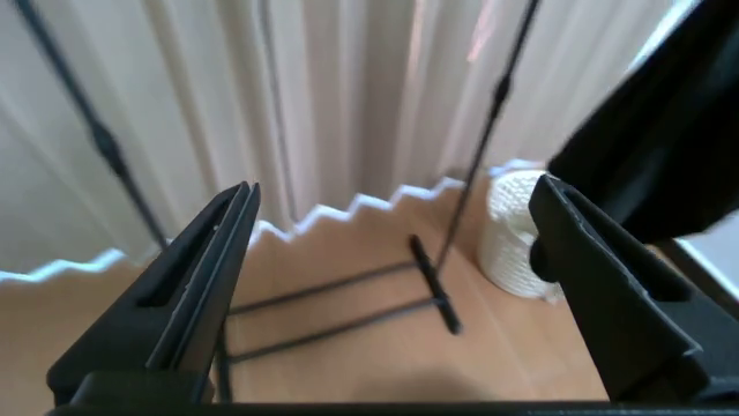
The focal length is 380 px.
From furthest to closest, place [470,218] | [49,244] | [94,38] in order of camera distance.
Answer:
1. [470,218]
2. [49,244]
3. [94,38]

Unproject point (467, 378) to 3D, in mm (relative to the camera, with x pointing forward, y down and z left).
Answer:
(1171, 530, -308)

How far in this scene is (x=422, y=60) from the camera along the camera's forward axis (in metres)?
1.152

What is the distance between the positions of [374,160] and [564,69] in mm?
757

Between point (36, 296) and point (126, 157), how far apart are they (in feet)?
2.174

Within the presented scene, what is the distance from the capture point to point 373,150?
1372 millimetres

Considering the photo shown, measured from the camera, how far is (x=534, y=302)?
135.1 centimetres

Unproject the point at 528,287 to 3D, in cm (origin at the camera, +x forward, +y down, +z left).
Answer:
(128.4, 27.0, -54.5)

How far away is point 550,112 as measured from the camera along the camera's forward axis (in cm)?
153.7

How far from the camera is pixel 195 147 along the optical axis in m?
1.077

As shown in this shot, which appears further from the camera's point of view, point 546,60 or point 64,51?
point 546,60

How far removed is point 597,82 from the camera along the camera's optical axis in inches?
58.40

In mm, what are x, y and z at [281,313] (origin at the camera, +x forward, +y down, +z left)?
(1267, 355, 289)

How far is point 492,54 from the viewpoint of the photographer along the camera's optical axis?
1.217 m

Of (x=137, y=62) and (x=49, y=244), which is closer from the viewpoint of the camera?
(x=137, y=62)

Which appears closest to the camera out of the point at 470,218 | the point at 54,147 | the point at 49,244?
the point at 54,147

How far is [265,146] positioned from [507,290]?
37.92 inches

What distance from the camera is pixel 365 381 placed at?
3.766 feet

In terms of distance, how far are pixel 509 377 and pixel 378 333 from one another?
17.00 inches

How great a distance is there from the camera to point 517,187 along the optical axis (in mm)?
1364

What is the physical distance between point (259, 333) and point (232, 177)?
507mm

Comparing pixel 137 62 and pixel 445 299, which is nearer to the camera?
pixel 137 62

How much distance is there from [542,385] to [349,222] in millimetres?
864
